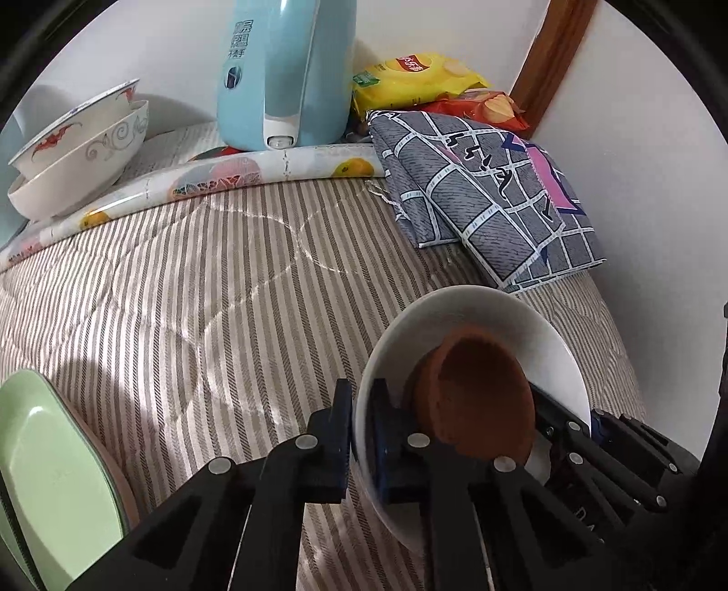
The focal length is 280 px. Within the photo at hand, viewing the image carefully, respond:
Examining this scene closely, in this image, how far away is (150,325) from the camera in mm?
142

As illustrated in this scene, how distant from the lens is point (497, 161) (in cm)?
22.5

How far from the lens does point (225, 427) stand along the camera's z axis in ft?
0.417

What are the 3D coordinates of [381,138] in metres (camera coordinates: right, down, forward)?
(0.019, -0.151, 0.204)

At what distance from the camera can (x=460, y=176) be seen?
17.3 cm

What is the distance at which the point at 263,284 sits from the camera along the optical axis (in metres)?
0.173

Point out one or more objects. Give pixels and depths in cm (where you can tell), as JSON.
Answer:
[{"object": "blue kettle", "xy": [286, 73]}, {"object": "fruit-print mat", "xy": [272, 167], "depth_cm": 20.1}, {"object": "green plate", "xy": [54, 477]}]

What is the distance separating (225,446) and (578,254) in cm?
37.1

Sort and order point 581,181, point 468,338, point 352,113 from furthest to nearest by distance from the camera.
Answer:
point 581,181, point 352,113, point 468,338

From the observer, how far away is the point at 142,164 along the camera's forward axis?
8.38 inches

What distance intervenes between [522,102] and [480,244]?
0.455 metres

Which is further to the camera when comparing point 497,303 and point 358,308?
point 358,308

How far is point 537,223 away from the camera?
9.04 inches

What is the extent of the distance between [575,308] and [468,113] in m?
0.254

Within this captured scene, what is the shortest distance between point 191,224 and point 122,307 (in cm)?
8.5

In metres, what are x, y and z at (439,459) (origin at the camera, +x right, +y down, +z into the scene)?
(0.022, 0.040, 0.069)

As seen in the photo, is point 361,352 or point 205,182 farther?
point 205,182

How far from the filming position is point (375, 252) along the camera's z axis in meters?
0.204
